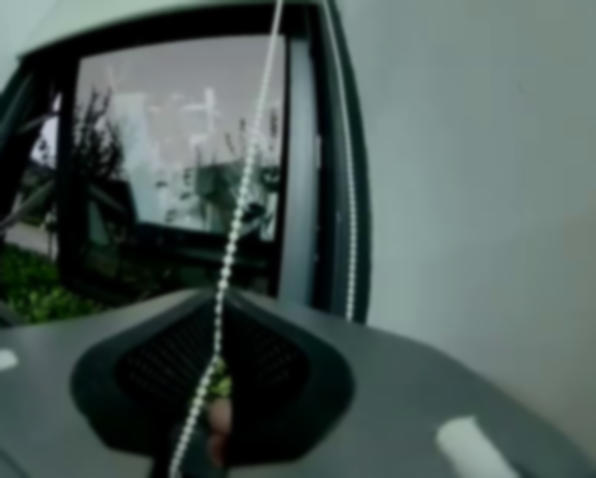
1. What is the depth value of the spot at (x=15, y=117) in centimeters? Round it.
Approximately 20 cm.
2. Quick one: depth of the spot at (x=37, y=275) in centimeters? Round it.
About 55 cm.
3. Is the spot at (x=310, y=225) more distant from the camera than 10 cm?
yes
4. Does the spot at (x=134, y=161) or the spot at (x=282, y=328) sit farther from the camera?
Looks like the spot at (x=134, y=161).
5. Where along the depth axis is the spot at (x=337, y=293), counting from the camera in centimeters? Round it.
Maybe 23 cm.
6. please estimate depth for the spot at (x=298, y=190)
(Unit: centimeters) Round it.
Roughly 27 cm.
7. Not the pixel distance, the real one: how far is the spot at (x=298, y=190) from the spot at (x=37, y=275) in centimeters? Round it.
Approximately 106 cm.
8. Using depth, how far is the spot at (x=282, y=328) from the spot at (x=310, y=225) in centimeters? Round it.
Best guess: 19 cm.
